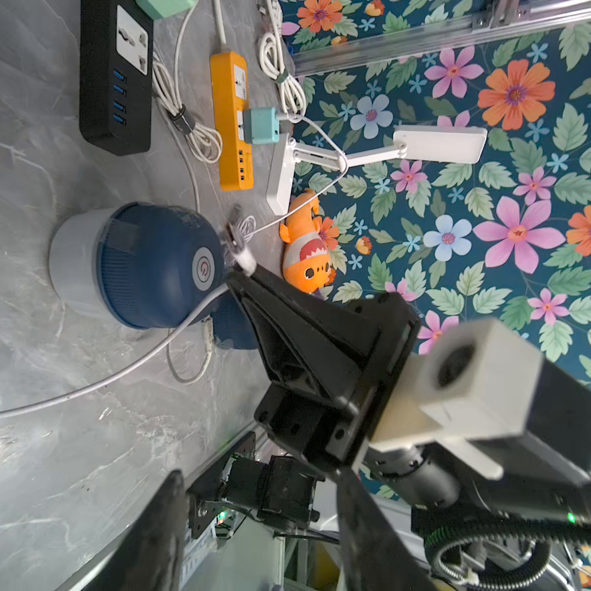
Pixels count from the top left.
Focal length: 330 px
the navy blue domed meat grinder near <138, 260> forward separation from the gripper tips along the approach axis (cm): 13.4
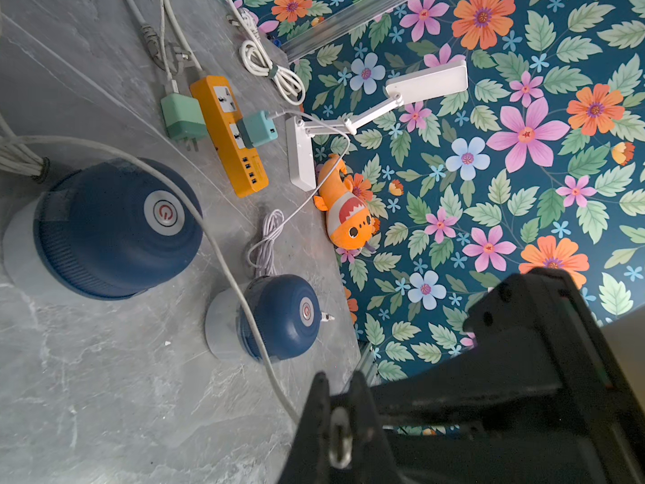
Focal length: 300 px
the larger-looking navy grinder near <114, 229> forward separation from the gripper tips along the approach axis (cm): 9.0
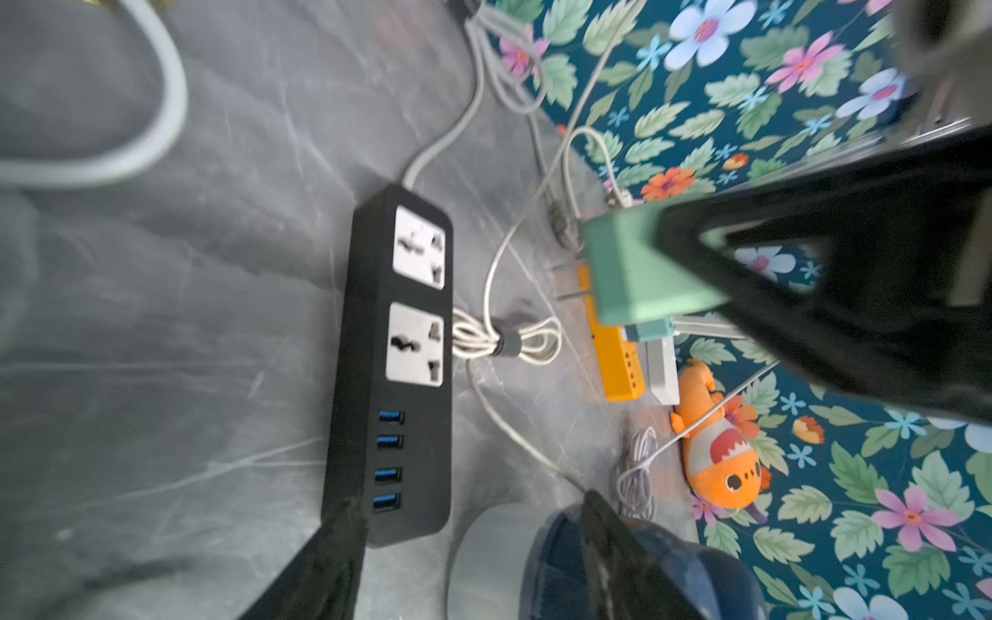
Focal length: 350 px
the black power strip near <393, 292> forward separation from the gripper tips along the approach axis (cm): 8.7
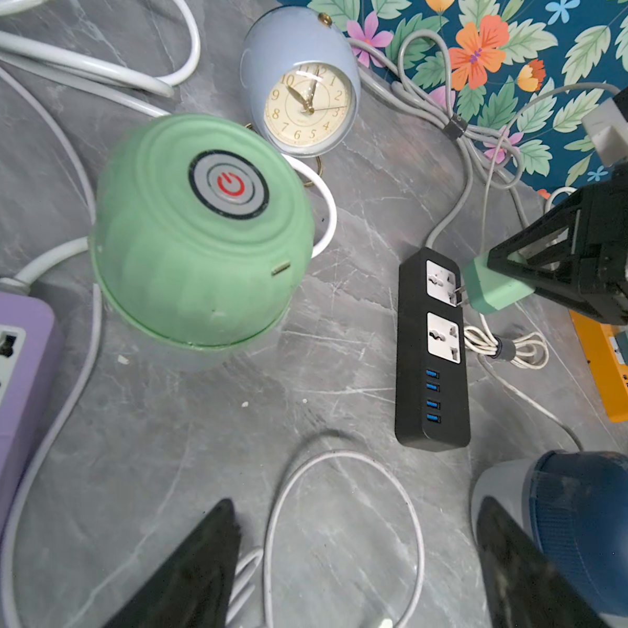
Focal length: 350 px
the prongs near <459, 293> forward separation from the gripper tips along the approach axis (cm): 22.7
